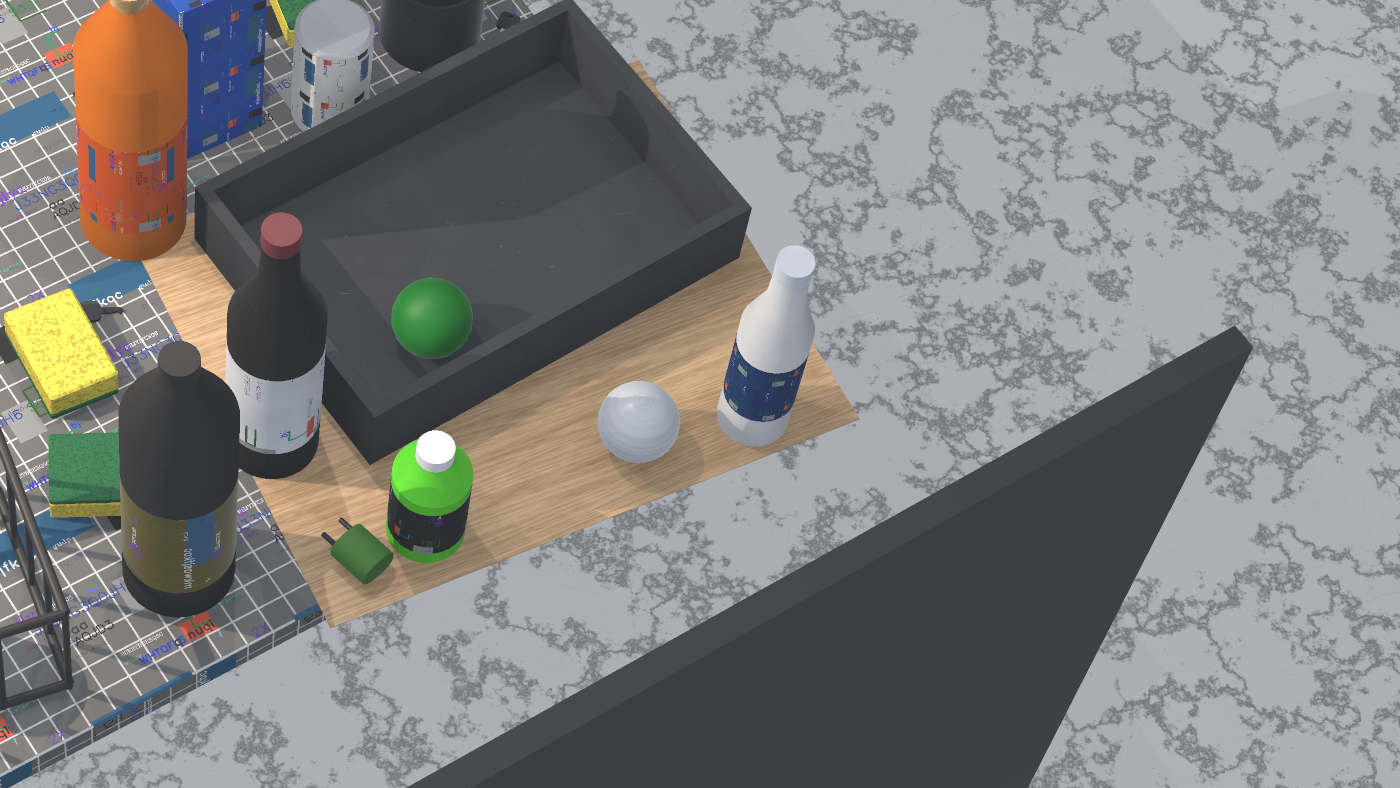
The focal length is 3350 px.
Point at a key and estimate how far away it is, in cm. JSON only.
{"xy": [97, 310], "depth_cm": 274.4}
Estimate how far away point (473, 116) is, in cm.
289.6
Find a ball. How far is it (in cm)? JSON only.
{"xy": [638, 421], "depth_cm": 268.7}
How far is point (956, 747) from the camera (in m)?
2.599
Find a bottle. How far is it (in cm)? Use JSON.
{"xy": [429, 498], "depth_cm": 258.7}
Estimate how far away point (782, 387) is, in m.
2.687
